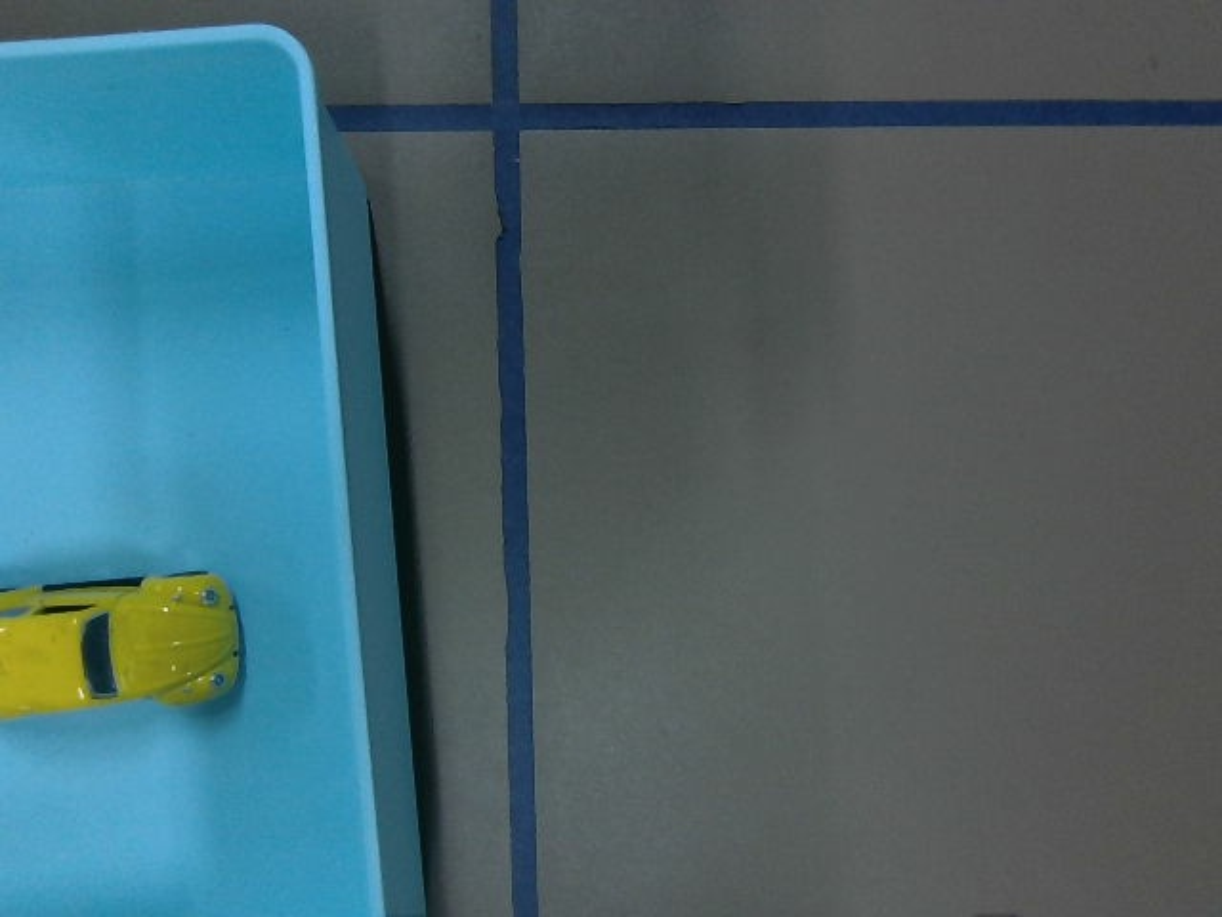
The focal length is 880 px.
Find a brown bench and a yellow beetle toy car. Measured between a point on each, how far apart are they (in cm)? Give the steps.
Brown bench: at (860, 535), depth ≈ 35.7 cm
Yellow beetle toy car: at (125, 646), depth ≈ 31.8 cm
Gap in the image plane ≈ 27.8 cm
Depth gap = 35.7 − 31.8 = 3.9 cm
Distance = √(gap in the image plane² + depth gap²) = √(27.8² + 3.9²) = 28.1 cm
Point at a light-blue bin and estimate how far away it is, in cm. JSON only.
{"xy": [329, 383], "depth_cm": 25.0}
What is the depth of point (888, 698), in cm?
35.9
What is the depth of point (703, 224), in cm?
35.0
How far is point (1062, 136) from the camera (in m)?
0.355
